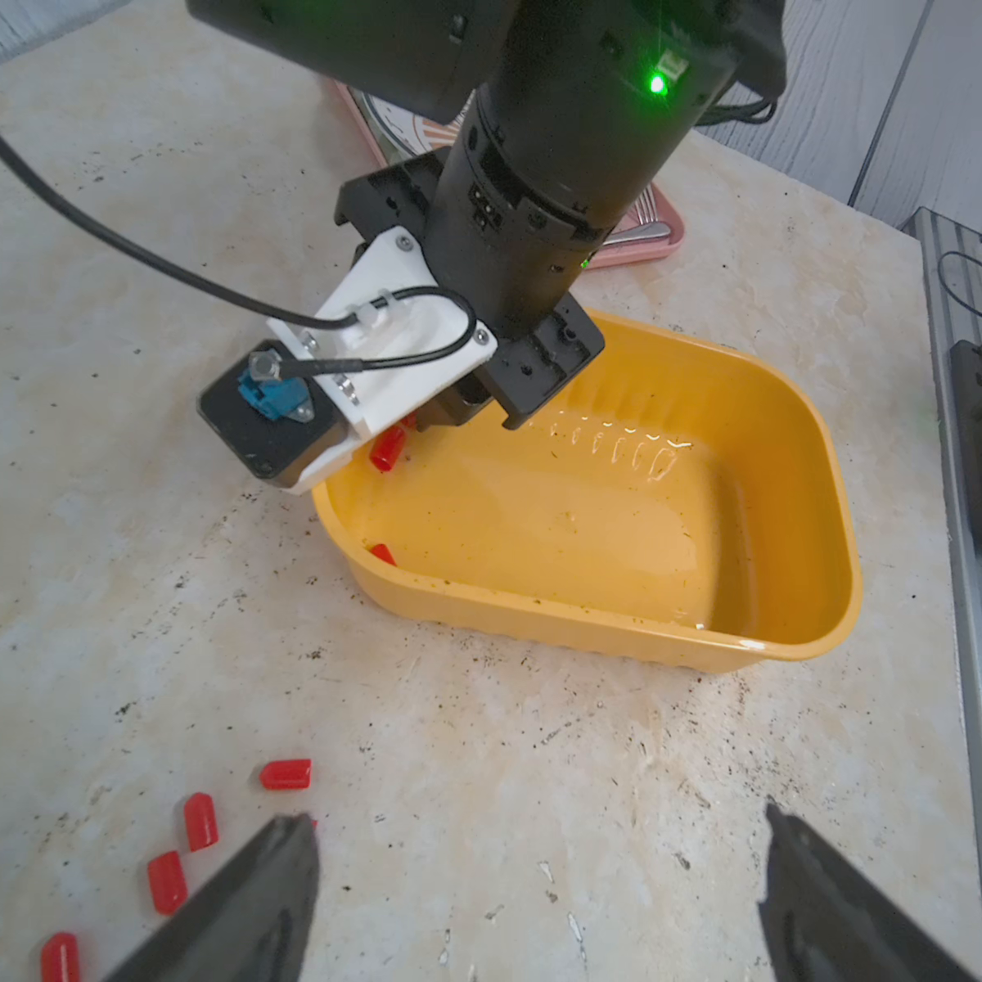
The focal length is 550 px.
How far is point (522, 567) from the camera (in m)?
0.277
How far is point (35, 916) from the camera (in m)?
0.179
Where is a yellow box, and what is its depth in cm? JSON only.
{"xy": [645, 529], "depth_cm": 30.6}
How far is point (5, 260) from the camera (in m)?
0.291
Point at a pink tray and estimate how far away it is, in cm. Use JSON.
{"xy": [650, 250], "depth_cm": 42.5}
